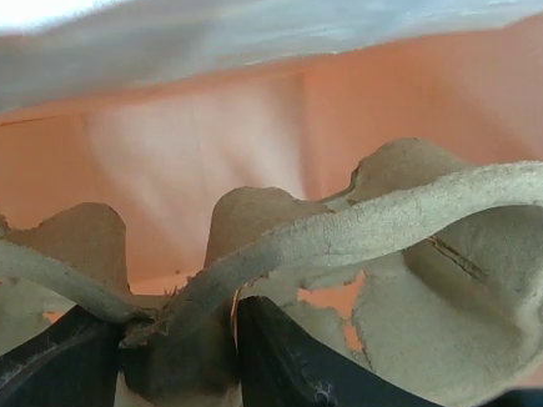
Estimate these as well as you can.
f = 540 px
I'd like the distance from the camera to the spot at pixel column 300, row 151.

Seen from the camera, the spot at pixel column 300, row 151 lies at a depth of 9.5 inches.

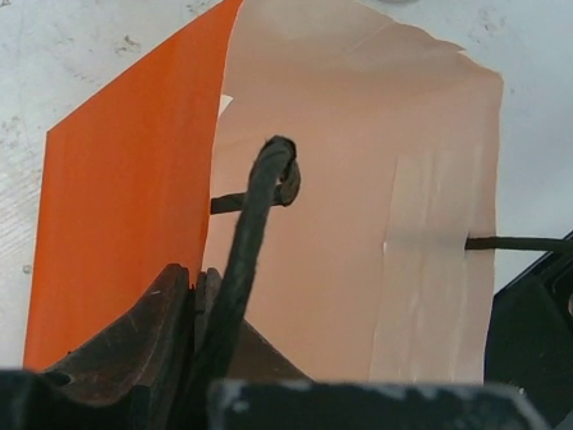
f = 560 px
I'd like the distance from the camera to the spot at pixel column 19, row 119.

Seen from the camera, the spot at pixel column 19, row 119 lies at a depth of 15.1 inches.

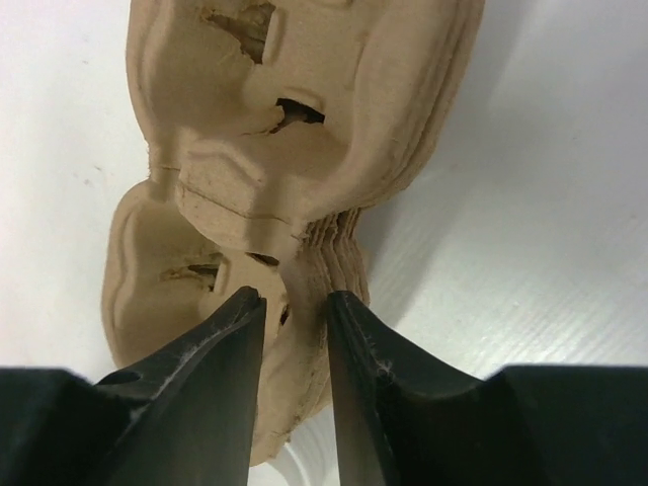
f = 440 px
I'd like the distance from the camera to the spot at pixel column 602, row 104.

Seen from the camera, the spot at pixel column 602, row 104 lies at a depth of 6.9 inches.

